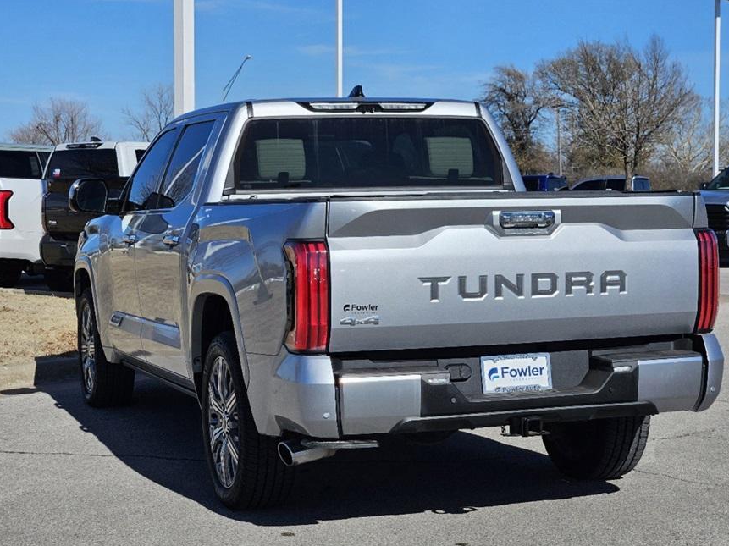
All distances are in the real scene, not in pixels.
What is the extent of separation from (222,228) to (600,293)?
188cm

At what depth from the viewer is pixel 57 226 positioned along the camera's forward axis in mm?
16242

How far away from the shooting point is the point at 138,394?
9.85 meters

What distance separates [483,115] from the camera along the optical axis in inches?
302

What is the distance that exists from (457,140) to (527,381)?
240 cm

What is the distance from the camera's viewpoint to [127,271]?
26.1 ft

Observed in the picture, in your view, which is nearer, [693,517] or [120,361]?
[693,517]

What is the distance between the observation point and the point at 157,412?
9.02m

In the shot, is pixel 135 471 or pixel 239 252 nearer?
pixel 239 252

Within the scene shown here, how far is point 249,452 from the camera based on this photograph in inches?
229

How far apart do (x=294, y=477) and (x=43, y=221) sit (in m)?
11.3

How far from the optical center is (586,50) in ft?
162

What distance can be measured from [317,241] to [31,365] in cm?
584

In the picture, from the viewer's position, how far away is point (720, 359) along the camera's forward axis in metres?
5.83

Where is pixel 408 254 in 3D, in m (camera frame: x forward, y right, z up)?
(5.22, 0.19, 0.08)

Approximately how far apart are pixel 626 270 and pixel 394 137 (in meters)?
2.12

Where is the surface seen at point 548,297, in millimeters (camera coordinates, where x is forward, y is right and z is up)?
(5477, 829, -111)

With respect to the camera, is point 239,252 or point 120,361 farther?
point 120,361

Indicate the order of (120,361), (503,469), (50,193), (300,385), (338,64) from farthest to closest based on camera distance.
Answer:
(338,64), (50,193), (120,361), (503,469), (300,385)

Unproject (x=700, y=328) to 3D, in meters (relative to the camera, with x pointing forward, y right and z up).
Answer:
(5.79, 1.61, -0.26)

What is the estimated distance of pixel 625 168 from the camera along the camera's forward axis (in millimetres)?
49034

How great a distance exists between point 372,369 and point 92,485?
2.19m

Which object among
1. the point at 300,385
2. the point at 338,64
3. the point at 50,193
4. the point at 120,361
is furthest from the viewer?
the point at 338,64
